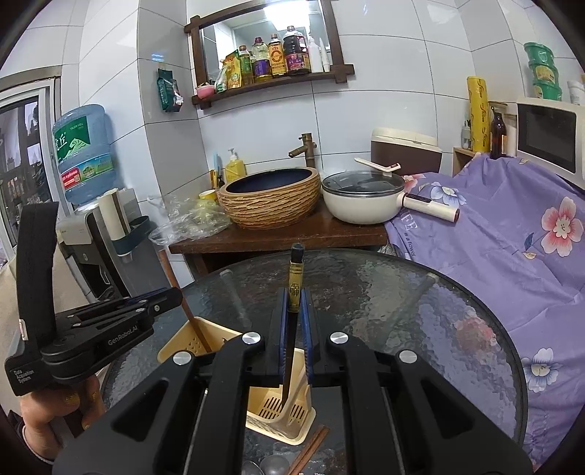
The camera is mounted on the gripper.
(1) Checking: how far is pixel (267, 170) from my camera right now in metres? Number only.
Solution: 0.999
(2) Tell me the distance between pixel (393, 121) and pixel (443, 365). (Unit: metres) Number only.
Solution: 0.990
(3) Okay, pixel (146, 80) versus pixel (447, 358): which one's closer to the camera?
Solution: pixel (447, 358)
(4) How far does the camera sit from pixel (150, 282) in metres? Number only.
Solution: 0.857
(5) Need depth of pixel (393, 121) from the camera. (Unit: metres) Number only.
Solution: 0.868
